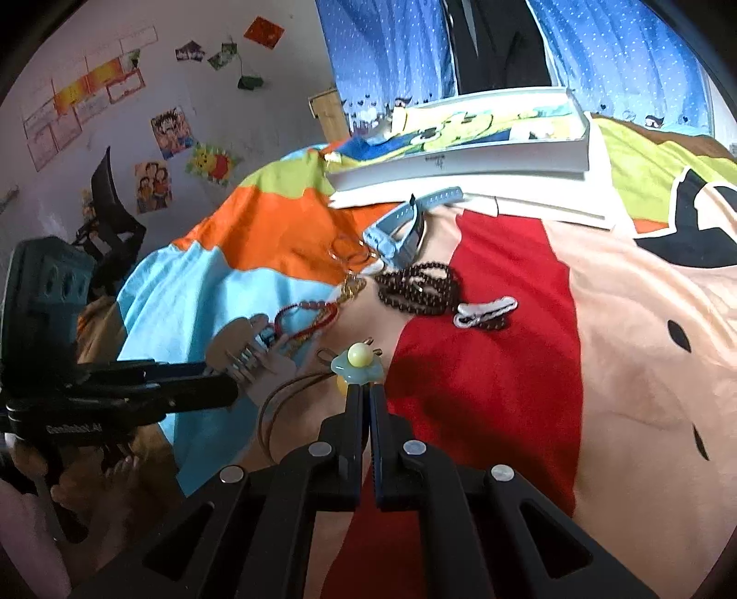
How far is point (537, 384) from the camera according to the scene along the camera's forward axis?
13.4 centimetres

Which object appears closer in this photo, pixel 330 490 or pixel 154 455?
pixel 330 490

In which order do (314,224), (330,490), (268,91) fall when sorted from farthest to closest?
(268,91) → (314,224) → (330,490)

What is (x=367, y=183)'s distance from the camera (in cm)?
34.2

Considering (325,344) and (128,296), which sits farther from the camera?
(128,296)

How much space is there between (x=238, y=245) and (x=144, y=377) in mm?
269

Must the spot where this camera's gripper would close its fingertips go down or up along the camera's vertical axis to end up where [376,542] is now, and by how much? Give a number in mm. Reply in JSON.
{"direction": "down", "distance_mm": 69}

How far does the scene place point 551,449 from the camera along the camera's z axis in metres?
0.10

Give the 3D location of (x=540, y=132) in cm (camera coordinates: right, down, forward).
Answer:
(15.5, -16.6, 17.0)

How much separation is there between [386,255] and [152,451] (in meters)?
0.28

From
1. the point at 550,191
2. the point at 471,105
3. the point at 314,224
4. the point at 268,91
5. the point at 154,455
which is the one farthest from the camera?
the point at 268,91

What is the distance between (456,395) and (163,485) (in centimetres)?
21.2

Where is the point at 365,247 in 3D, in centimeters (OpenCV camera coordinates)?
(0.2, -8.1, 30.7)

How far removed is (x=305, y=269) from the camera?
0.871 ft

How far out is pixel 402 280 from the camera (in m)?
0.25

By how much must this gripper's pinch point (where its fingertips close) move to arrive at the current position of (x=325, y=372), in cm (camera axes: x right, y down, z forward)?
(-2.6, -0.3, 5.0)

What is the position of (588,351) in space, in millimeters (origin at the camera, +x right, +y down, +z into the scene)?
(147, 20, 141)

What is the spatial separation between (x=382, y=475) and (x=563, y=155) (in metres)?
0.28

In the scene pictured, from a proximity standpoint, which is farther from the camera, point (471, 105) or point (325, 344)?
point (471, 105)

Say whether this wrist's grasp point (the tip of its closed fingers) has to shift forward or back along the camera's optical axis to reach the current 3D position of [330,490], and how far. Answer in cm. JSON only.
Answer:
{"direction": "back", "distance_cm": 6.3}

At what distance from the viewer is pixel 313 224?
1.060 ft

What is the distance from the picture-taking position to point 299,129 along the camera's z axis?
201.1 centimetres

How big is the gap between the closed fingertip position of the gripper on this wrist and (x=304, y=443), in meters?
0.05

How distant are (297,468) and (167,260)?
0.60 meters

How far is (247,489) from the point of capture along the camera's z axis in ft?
0.20

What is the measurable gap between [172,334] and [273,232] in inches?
7.97

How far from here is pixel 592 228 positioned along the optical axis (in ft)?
0.63
